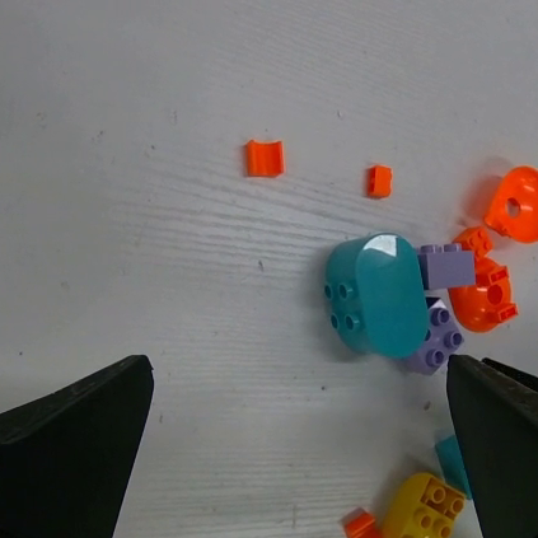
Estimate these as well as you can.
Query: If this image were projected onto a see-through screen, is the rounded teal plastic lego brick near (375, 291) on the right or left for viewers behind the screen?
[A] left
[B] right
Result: A
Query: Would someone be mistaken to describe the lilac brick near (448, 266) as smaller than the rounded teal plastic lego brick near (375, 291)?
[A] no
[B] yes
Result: A
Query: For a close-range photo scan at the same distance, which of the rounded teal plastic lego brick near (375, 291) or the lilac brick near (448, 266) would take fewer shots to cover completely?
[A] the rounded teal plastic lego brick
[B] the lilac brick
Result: B
